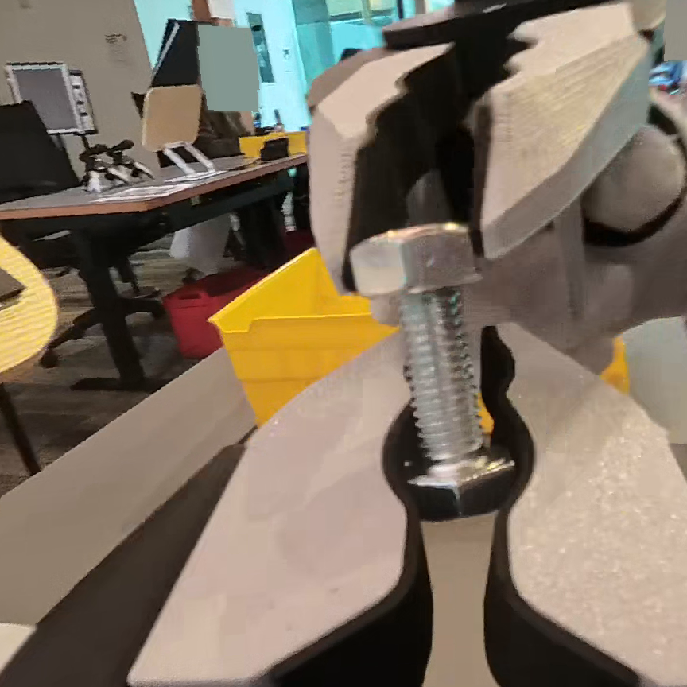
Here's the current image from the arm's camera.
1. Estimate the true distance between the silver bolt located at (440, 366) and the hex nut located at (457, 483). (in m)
0.016 m
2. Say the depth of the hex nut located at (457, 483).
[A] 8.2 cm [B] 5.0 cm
[A]
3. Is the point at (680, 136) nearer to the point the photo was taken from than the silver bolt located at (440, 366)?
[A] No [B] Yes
[A]
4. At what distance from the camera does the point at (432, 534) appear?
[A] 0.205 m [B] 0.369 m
[B]
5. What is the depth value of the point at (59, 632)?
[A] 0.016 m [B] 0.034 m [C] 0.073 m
[C]
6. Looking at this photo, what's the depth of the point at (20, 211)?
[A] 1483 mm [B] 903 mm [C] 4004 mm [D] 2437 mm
[D]
